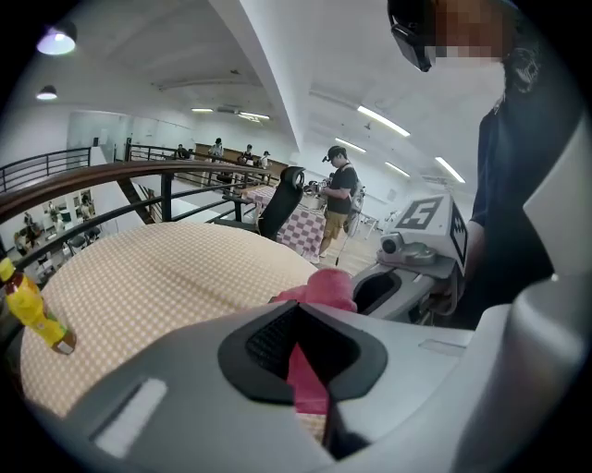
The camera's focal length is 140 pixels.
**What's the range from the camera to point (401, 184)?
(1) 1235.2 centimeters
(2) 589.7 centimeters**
2

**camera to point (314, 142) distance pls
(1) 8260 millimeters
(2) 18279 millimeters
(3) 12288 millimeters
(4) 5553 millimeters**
4

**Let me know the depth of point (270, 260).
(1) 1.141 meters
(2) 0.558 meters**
2

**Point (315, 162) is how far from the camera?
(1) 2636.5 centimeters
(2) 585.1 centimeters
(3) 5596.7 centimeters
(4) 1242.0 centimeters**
2

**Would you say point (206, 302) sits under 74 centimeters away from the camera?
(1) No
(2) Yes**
2

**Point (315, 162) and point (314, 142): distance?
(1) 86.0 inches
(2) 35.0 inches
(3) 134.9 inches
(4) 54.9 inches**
2

